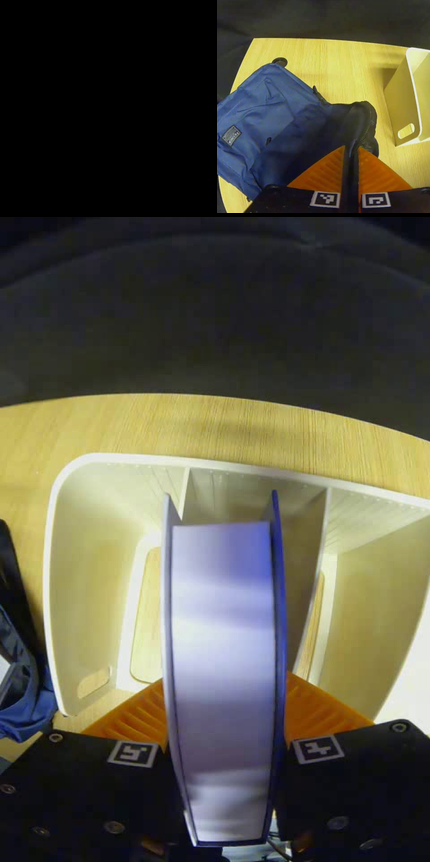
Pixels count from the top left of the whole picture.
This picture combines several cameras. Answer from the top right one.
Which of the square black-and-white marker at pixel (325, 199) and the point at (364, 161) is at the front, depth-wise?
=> The square black-and-white marker at pixel (325, 199) is closest.
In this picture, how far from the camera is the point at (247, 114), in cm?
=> About 30 centimeters.
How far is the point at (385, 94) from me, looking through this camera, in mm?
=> About 476 millimeters from the camera.
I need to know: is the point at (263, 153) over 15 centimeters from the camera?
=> yes
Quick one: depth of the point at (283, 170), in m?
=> About 0.28 meters from the camera.
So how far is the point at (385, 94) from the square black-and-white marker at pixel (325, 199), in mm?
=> roughly 460 millimeters
